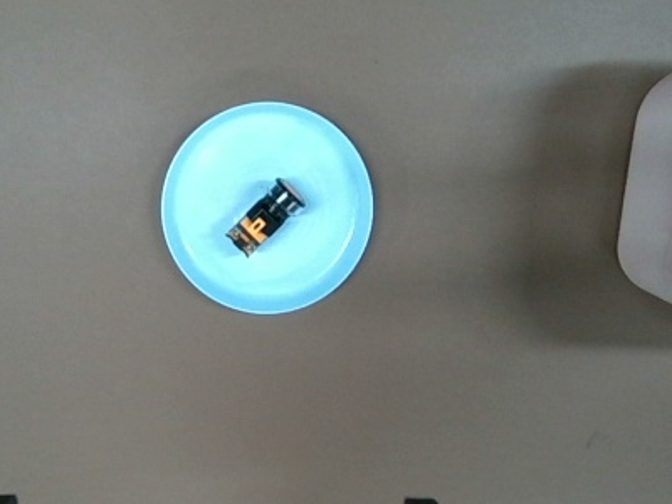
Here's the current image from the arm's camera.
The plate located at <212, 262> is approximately 0.187m in width.
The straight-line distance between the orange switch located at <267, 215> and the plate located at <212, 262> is 0.076m.
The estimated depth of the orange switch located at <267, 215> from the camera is 0.551m.
